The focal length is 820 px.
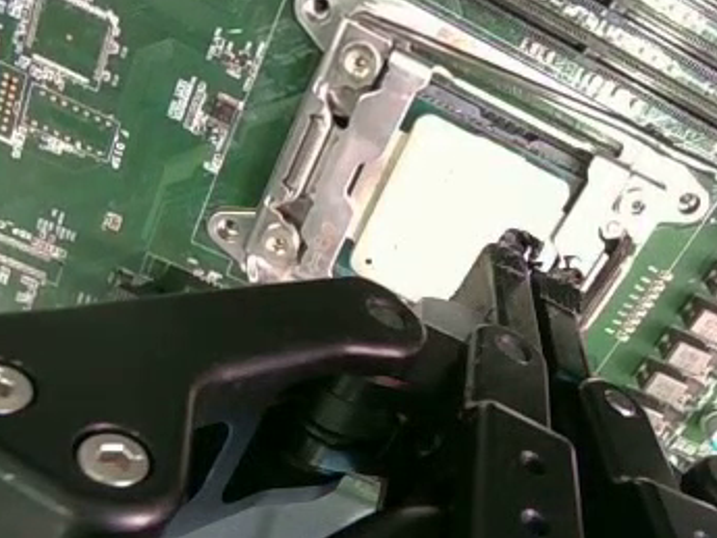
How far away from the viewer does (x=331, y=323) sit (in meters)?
0.103

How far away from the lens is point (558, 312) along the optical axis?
0.145 metres

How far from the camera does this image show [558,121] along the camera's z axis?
0.180 metres

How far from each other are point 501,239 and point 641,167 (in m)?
0.036

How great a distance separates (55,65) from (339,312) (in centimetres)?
11.7

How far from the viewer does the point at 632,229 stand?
0.186 metres

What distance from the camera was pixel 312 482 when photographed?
0.110 meters

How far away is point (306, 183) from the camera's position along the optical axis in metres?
0.190

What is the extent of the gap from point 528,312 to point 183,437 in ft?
0.258

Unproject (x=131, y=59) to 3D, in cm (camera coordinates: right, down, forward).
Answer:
(-4.8, -4.5, 18.9)

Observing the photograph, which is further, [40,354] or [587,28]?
[587,28]

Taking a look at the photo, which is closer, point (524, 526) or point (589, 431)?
point (524, 526)

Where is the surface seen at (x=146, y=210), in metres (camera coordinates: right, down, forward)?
(-0.050, -0.013, 0.204)

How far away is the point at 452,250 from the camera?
0.190 m

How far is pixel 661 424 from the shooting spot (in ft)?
0.703

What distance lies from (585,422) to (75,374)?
7.0cm

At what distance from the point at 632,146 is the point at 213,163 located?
96 millimetres

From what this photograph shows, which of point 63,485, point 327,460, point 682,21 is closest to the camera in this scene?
point 63,485

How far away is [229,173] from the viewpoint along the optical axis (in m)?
0.198

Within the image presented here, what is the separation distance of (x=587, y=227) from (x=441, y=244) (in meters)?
0.033

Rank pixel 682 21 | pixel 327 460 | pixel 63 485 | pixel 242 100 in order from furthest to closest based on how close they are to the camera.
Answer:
1. pixel 242 100
2. pixel 682 21
3. pixel 327 460
4. pixel 63 485

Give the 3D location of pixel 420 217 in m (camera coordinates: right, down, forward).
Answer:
(0.014, -0.012, 0.188)

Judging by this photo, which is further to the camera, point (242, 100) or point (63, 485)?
point (242, 100)
